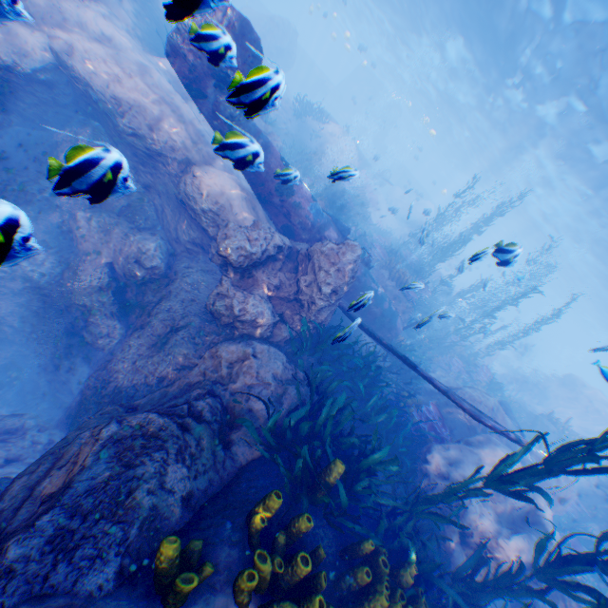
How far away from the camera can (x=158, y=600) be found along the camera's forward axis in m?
2.46

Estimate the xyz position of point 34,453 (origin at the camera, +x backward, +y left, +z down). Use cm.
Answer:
(-711, 630, 350)

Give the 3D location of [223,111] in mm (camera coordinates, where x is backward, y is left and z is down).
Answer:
(-6898, 1822, -4365)

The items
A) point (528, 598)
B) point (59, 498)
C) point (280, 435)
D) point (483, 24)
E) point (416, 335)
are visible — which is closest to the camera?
point (59, 498)

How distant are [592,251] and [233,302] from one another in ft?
113

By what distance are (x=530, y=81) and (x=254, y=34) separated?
766 inches

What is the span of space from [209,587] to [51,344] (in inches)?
418

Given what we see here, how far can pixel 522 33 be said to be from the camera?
15.4 meters

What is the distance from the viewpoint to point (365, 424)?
729 centimetres

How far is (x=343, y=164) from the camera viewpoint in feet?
74.1

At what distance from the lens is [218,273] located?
28.2ft

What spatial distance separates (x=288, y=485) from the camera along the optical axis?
4023 mm

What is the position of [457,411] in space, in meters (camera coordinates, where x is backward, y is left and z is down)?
(-9.71, -4.90, 3.44)

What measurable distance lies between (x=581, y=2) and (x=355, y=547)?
754 inches

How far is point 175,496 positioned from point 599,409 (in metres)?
30.7

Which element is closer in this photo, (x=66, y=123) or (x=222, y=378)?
(x=222, y=378)

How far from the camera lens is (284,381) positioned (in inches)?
234

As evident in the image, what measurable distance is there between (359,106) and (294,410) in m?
50.6

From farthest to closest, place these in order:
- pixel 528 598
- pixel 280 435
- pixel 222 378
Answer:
pixel 528 598 > pixel 222 378 > pixel 280 435

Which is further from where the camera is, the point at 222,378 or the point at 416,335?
the point at 416,335

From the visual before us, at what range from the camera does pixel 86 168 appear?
230cm

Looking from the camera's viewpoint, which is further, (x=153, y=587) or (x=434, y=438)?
(x=434, y=438)

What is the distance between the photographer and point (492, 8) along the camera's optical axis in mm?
15922
